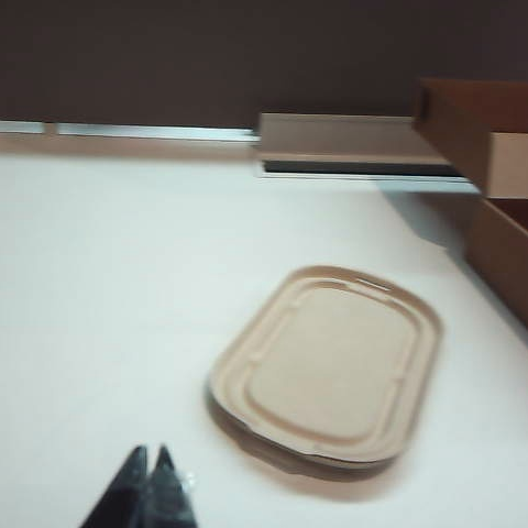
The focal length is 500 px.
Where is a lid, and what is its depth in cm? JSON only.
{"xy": [325, 374], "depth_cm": 32.8}
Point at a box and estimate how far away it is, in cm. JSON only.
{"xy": [493, 142], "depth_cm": 44.4}
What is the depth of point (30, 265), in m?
0.439
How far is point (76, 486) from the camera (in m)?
0.257
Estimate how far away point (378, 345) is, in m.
0.356
